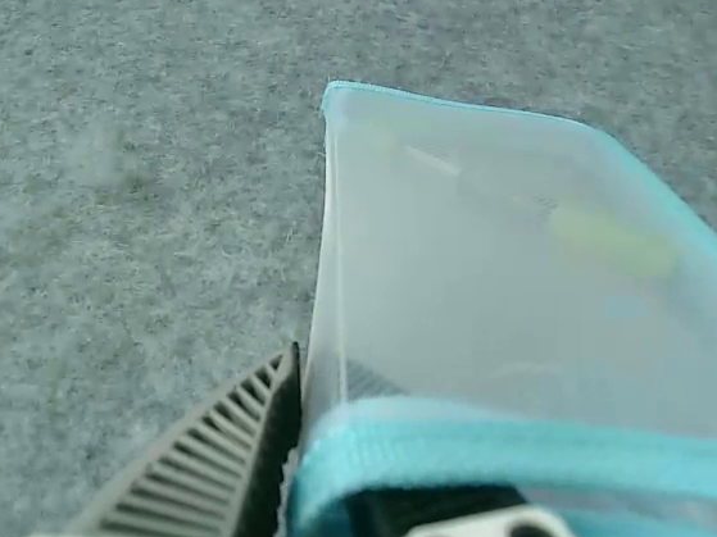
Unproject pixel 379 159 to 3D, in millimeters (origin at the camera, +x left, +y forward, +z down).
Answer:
(-7, 196, -37)

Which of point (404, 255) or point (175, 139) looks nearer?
point (404, 255)

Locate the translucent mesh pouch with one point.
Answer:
(472, 263)

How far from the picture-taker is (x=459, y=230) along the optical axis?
18.3 cm

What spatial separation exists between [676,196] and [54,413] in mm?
231

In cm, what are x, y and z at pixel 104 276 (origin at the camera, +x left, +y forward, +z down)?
(9.5, 21.9, 0.3)

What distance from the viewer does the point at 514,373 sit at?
161mm

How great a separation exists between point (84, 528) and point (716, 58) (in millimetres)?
304

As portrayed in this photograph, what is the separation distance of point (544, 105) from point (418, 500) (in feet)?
0.730

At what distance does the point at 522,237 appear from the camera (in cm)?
18.2

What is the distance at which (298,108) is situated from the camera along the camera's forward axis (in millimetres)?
255

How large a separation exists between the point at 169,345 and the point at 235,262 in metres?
0.039

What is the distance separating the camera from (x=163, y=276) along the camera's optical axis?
0.716ft

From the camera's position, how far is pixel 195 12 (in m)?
0.285

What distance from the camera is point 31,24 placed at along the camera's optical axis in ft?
0.930

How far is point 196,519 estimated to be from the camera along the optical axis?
65 millimetres

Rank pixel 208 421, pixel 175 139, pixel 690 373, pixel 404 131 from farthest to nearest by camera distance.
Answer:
pixel 175 139 → pixel 404 131 → pixel 690 373 → pixel 208 421

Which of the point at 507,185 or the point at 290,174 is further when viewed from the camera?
the point at 290,174
